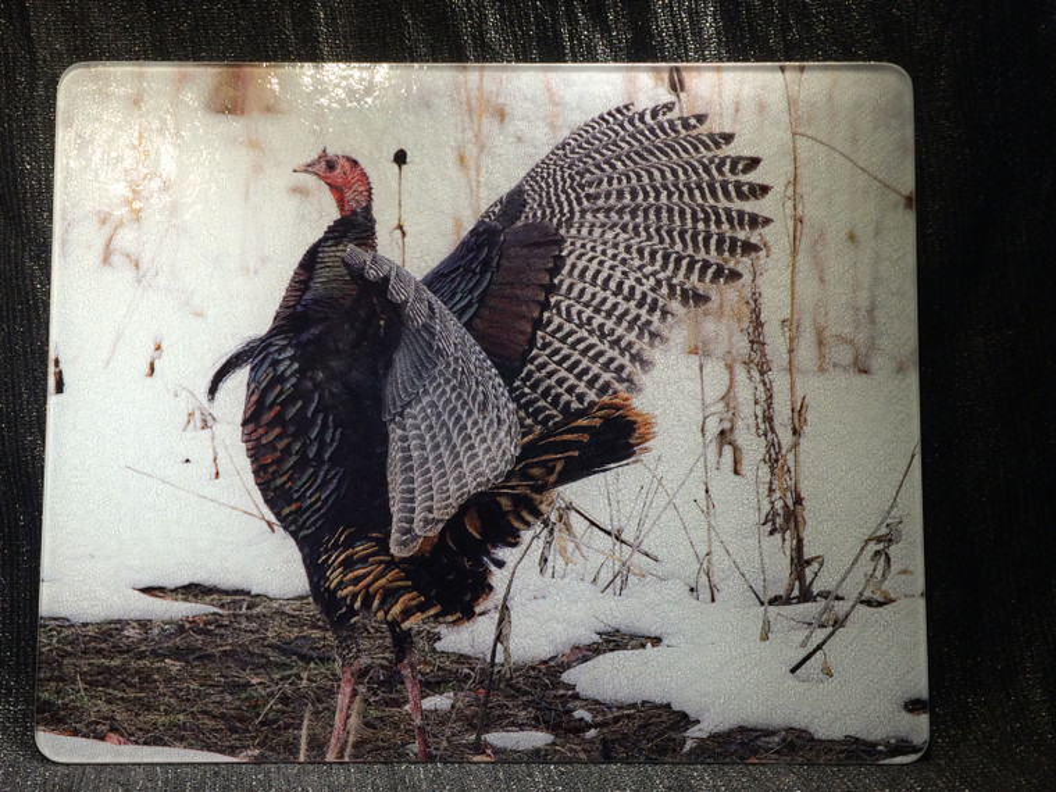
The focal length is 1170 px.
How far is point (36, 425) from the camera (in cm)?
51.9
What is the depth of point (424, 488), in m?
0.508
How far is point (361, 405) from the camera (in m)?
0.509
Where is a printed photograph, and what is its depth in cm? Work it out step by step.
Pixel: (481, 418)
Edge pixels: (50, 418), (919, 418)
Span in the image = 919 - 50 = 869 px
True span ≈ 38.0 cm
Depth = focal length × true span / span in the image = 1170 × 38.0 / 869 = 51.2 cm
